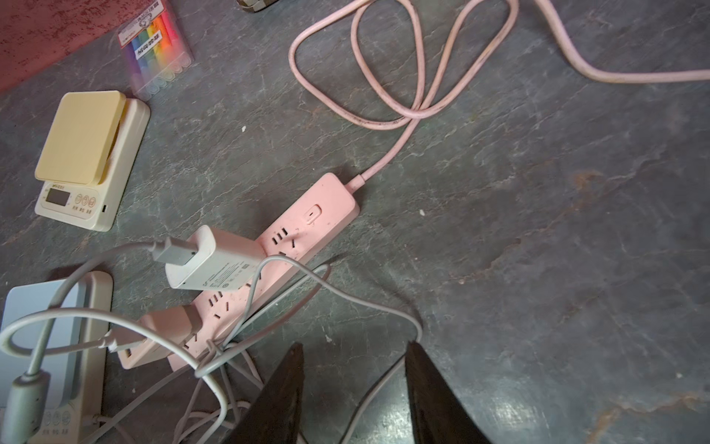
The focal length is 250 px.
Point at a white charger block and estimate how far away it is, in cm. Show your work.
Position in the image: (220, 269)
Edge pixels: (206, 289), (224, 230)
Size in the image = sqrt((224 - 206)^2 + (289 - 230)^2) = 62 px
Physical size: about 4.8 cm
Depth = focal length * physical size / size in the image = 250 * 4.8 / 62 = 19.4 cm
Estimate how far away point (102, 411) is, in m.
0.280
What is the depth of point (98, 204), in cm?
32.0
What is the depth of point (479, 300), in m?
0.206
